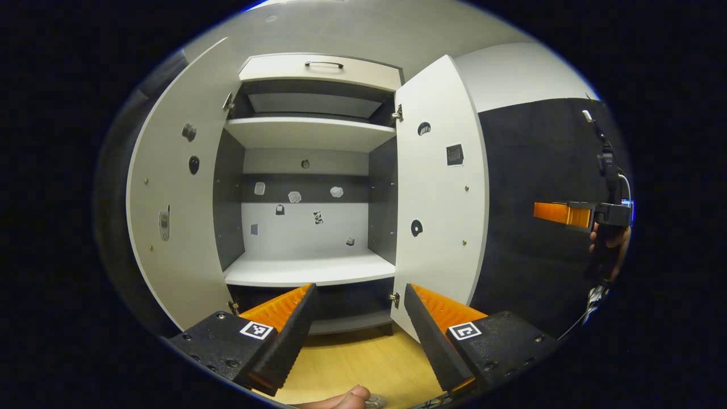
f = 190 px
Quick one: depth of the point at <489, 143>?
78.9 centimetres.
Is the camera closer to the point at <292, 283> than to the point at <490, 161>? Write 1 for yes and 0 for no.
1
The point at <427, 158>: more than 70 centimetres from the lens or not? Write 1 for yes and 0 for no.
0
